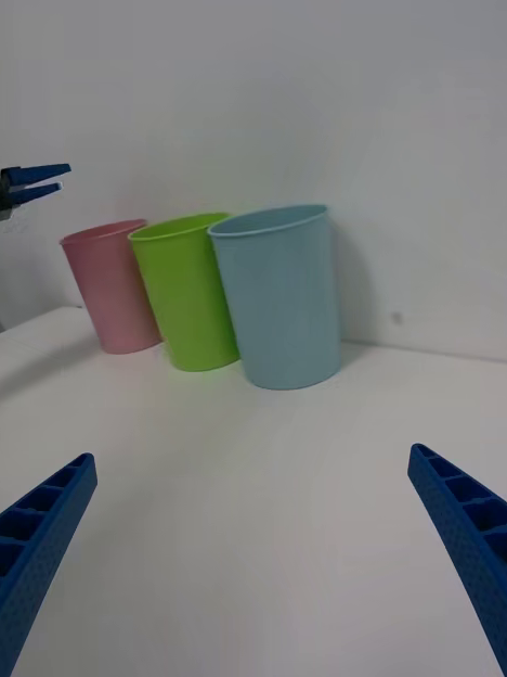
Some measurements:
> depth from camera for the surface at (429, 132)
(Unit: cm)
Close to 46 centimeters.
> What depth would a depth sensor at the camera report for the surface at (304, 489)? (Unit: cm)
I'd say 40 centimeters.
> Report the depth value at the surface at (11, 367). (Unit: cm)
Around 81 centimeters.
